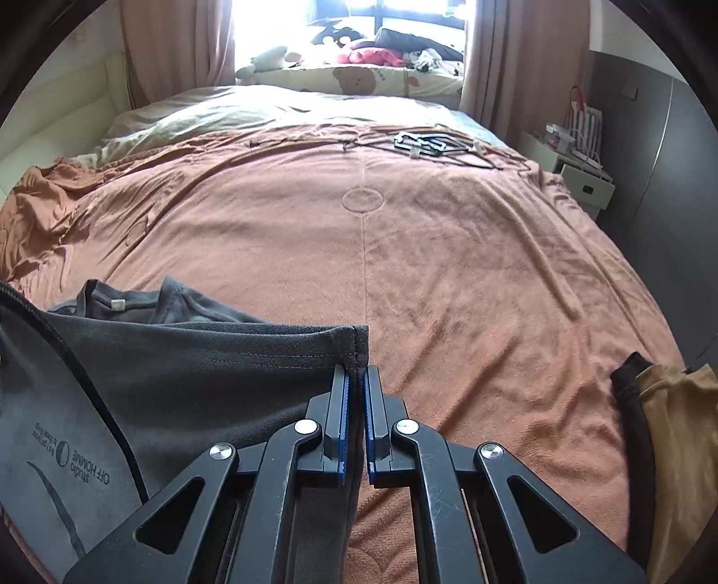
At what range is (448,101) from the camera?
3.653ft

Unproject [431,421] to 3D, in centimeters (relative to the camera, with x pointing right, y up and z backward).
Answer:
(5.4, -8.3, -18.0)

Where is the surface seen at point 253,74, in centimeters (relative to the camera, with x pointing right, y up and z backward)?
(-51.0, 114.8, -97.3)

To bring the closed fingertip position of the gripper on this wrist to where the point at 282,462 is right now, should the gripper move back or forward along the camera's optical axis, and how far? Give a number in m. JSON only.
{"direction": "back", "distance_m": 0.069}

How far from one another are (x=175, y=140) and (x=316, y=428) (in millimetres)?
976

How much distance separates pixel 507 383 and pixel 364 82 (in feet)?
4.813

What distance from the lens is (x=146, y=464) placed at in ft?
0.440

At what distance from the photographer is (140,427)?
14.4 cm

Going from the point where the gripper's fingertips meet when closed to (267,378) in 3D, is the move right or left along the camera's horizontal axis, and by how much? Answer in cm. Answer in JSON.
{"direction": "left", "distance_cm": 4.4}

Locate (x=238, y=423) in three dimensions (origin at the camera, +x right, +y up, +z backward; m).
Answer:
(-0.067, -0.069, -0.140)

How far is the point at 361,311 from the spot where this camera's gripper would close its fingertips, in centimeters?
12.8

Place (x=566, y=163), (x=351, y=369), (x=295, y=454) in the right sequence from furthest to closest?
(x=566, y=163) > (x=351, y=369) > (x=295, y=454)

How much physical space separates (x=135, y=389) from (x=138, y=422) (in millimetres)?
31

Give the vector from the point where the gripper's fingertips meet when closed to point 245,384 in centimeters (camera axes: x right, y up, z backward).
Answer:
(-5.7, -0.5, -0.3)

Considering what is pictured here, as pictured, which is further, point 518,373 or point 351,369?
point 518,373

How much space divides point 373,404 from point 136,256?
424 mm

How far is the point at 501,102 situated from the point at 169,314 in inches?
62.19

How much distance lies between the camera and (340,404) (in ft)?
0.281

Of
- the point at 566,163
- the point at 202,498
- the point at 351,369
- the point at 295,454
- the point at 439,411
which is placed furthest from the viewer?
the point at 566,163

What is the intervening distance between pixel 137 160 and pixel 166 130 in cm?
14.6

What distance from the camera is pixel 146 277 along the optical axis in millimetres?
289

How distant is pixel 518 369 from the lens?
20.7 cm

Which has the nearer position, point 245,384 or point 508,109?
point 245,384

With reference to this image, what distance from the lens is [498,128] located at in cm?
109.9

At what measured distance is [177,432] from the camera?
0.146 m

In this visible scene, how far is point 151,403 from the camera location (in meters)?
0.141

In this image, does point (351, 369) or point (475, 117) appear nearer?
point (351, 369)
